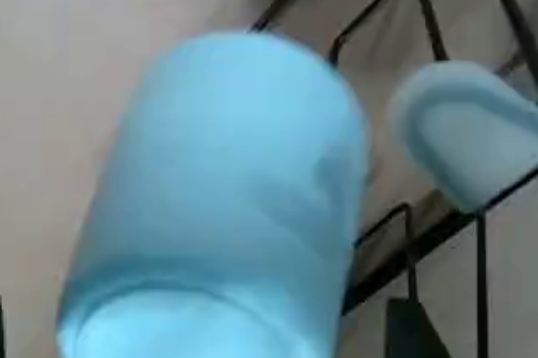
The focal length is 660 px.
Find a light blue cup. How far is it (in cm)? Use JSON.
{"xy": [214, 237], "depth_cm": 12.6}
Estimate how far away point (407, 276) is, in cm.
32.0
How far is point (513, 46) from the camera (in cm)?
26.2
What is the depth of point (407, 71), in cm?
27.3
